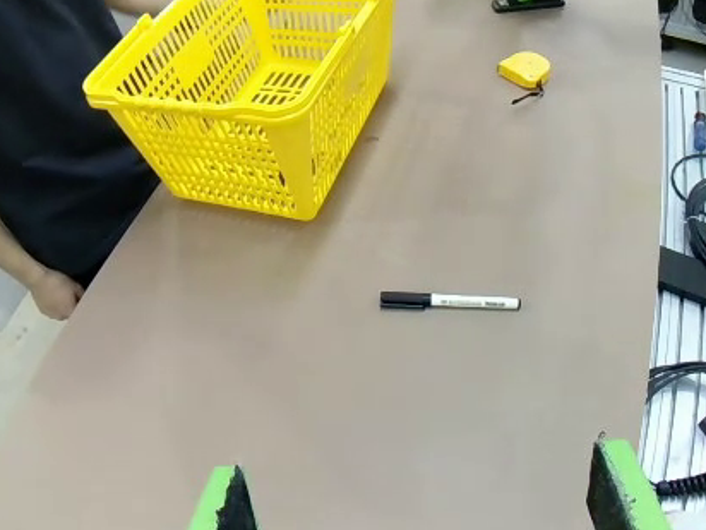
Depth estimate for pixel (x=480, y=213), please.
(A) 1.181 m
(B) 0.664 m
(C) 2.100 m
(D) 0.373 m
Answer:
(B)
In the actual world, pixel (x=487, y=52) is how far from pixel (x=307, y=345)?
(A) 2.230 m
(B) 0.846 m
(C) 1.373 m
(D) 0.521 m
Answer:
(D)
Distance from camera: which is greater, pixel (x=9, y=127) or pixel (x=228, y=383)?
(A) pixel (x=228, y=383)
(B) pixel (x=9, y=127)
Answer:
(B)
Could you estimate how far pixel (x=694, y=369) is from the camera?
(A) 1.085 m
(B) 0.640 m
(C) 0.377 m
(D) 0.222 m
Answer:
(B)
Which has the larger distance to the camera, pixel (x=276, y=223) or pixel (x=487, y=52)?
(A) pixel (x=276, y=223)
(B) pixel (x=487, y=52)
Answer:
(B)
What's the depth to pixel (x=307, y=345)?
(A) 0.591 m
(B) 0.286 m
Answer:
(A)
